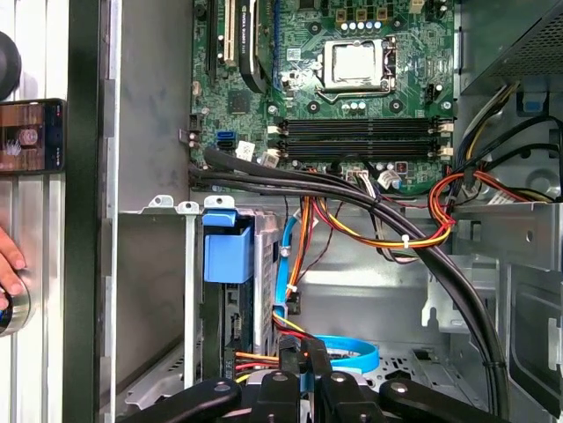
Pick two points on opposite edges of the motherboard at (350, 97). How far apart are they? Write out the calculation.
Physical size ≈ 24.5 cm
Endpoints: (192, 97), (453, 97)
Apparent size = 453 - 192 = 261 px
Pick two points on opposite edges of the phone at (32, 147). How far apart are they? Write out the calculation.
Physical size ≈ 7.9 cm
Endpoints: (32, 100), (32, 174)
Apparent size = 174 - 100 = 74 px
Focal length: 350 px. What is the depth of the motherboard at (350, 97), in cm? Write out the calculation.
Depth = focal length · physical size / apparent size = 350 · 24.5 / 261 = 32.9 cm
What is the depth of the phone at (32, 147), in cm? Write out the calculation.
Depth = focal length · physical size / apparent size = 350 · 7.9 / 74 = 37.4 cm
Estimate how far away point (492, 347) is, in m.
0.19
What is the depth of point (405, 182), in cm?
31.4
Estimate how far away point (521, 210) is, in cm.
19.3
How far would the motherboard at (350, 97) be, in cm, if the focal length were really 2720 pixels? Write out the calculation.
Depth = focal length · physical size / apparent size = 2720 · 24.5 / 261 = 255.3 cm
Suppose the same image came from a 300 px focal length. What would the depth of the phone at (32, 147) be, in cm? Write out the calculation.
Depth = focal length · physical size / apparent size = 300 · 7.9 / 74 = 32.0 cm
